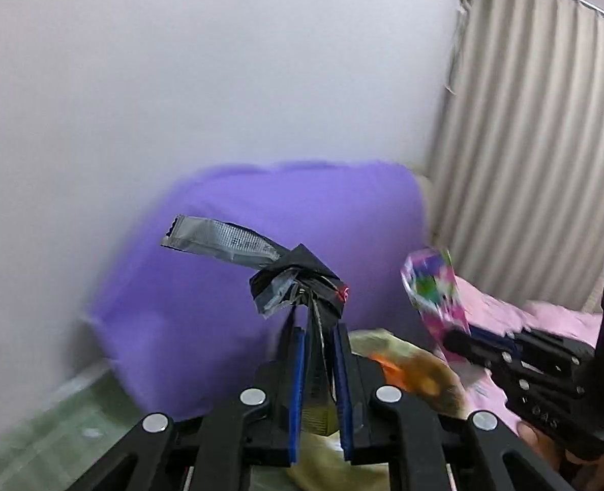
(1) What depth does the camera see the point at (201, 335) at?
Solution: 32.1 cm
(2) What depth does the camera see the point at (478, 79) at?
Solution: 153.7 cm
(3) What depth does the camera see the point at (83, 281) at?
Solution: 25.5 cm
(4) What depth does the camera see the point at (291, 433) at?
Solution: 6.7 cm
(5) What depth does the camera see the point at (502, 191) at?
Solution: 163.1 cm
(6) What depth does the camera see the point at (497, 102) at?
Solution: 150.7 cm
